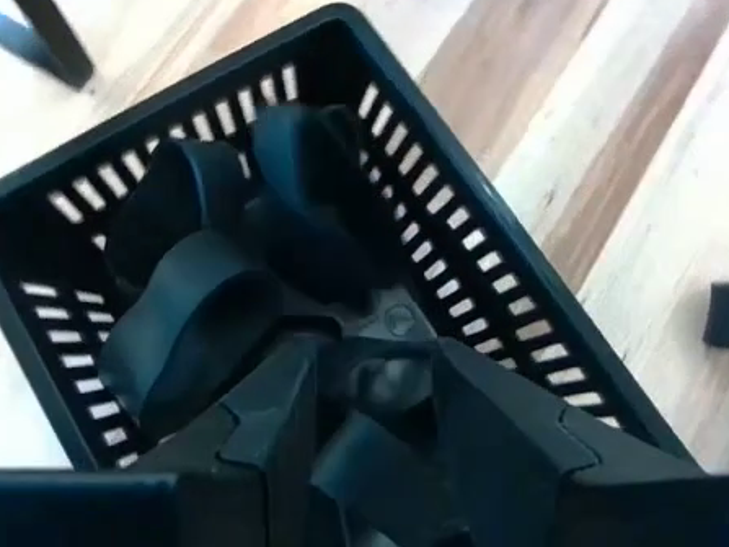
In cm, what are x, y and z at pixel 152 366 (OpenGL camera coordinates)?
(-4.7, -2.1, -11.4)

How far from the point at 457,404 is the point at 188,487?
0.206 ft

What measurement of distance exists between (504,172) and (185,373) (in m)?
0.129

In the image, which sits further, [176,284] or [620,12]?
[620,12]

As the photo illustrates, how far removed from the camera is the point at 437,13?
0.202 m

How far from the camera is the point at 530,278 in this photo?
0.128 meters

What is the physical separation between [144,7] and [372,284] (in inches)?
5.29

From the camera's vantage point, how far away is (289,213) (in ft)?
0.442

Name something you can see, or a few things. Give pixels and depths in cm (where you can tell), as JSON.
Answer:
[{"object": "dark clip", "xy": [382, 382]}, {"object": "black basket", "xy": [43, 235], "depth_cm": 12.8}, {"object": "black clip", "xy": [371, 454], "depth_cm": 12.0}]

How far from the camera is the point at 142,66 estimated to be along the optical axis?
0.183 meters

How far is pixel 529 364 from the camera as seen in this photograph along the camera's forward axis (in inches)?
5.68

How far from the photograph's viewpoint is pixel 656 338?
0.185m

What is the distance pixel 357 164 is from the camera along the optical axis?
0.466 ft

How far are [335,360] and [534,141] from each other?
113mm

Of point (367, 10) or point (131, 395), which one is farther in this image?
point (367, 10)

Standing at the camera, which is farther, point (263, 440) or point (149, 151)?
point (149, 151)

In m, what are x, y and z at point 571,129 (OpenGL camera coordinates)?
(0.075, 0.052, -0.198)

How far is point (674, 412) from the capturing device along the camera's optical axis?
0.180m
